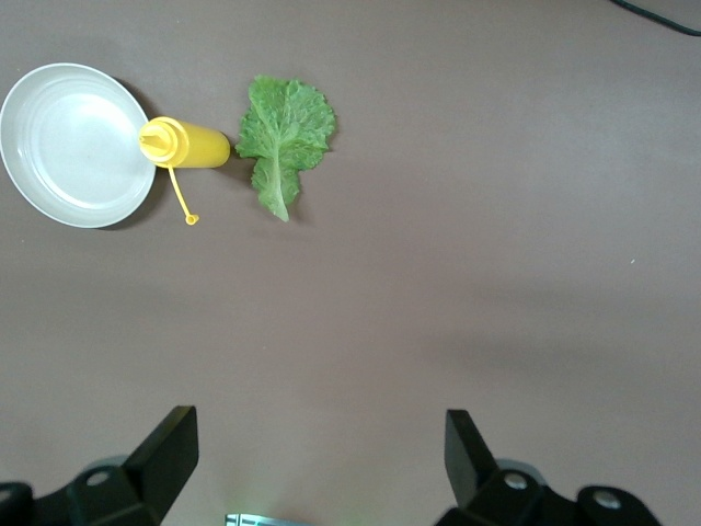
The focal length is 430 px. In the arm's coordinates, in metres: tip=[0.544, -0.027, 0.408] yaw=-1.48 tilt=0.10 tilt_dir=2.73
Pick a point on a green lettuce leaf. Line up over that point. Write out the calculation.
Green lettuce leaf: pixel (288, 123)
Spot straight below the gripper: (356, 248)
Offset right in the image ~ -0.080 m
Offset up in the image ~ 0.159 m
Image right, in the arm's axes = (cos(yaw), sin(yaw)) = (cos(-1.48), sin(-1.48)) = (0.091, -0.996)
Image up, in the arm's axes = (-sin(yaw), cos(yaw)) = (0.996, 0.091)
Move = offset right * image right + offset up * image up = -0.080 * (0.091, -0.996) + 0.159 * (0.996, 0.091) = (0.151, 0.094) m
Goal = tip + move = (0.544, -0.027) + (0.151, 0.094) = (0.695, 0.067) m
Length of the move = sqrt(0.151**2 + 0.094**2) = 0.178 m
Lined up already (within 0.02 m)? 0.178 >= 0.02, so no
